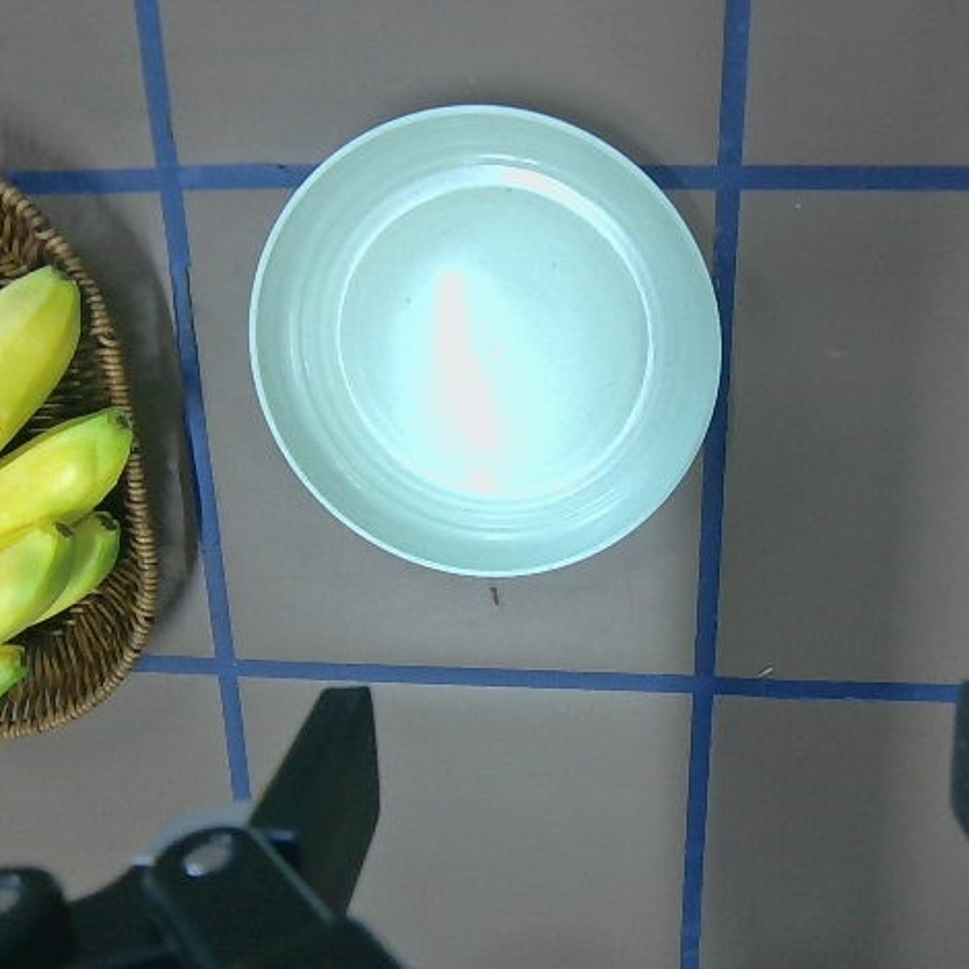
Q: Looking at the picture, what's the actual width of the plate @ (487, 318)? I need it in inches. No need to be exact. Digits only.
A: 8
